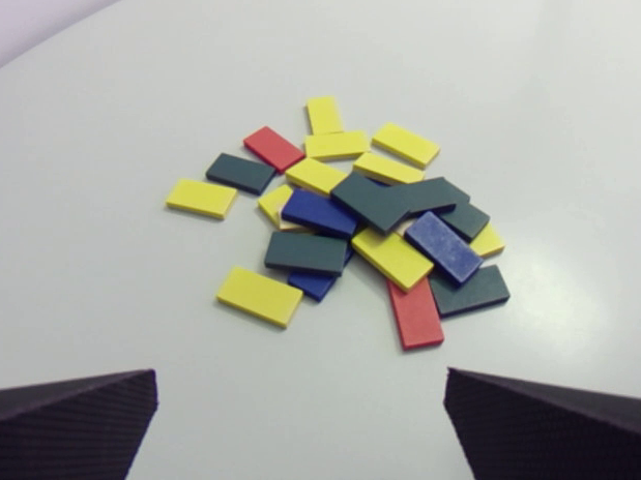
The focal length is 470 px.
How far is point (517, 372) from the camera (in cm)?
21.4
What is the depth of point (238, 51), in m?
0.391
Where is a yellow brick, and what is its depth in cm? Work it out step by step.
Pixel: (251, 292)
Edge pixels: (225, 281), (295, 310)
Size in pixels = √((295 - 225)² + (310 - 281)²) = 76 px
Physical size ≈ 4.1 cm
Depth = focal length · physical size / size in pixels = 470 · 4.1 / 76 = 25.4 cm
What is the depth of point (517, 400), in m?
0.078
